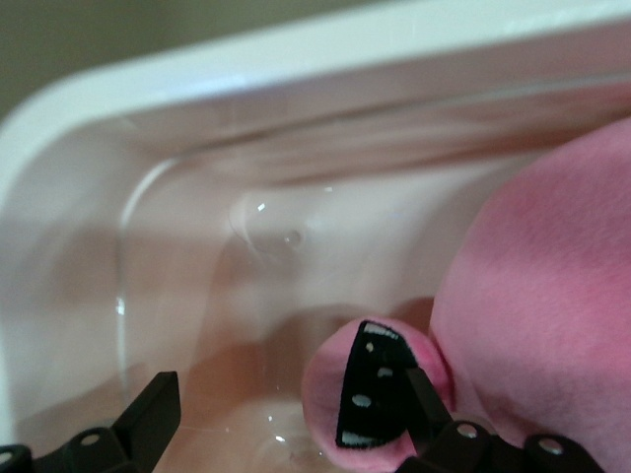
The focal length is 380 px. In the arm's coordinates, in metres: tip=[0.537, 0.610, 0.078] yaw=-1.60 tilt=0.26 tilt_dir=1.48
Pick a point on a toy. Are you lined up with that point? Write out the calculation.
Toy: pixel (552, 297)
Going straight down, the gripper lands at: (327, 325)
Offset right in the image ≈ 0.096 m
Offset up in the image ≈ 0.042 m
Image right, in the arm's axes = (cos(yaw), sin(yaw)) = (cos(-1.60), sin(-1.60)) = (-0.029, -1.000)
Image up, in the arm's axes = (-sin(yaw), cos(yaw)) = (1.000, -0.029)
Move = offset right × image right + offset up × image up = 0.096 × (-0.029, -1.000) + 0.042 × (1.000, -0.029) = (0.039, -0.097) m
Goal = tip + move = (0.537, 0.610) + (0.039, -0.097) = (0.576, 0.513) m
Length of the move = √(0.039² + (-0.097)²) = 0.105 m
Lined up (within 0.02 m)? 0.105 ≥ 0.02, so no
